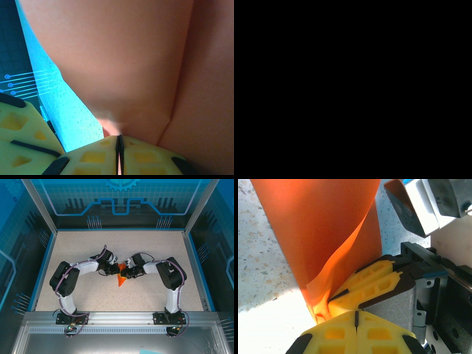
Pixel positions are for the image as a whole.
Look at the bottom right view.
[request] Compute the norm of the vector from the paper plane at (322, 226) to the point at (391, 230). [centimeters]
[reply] 8.6
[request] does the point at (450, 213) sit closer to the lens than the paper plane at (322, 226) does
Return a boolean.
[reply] True
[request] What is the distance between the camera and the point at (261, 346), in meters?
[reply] 0.101
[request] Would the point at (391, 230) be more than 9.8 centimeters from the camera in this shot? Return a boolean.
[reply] True
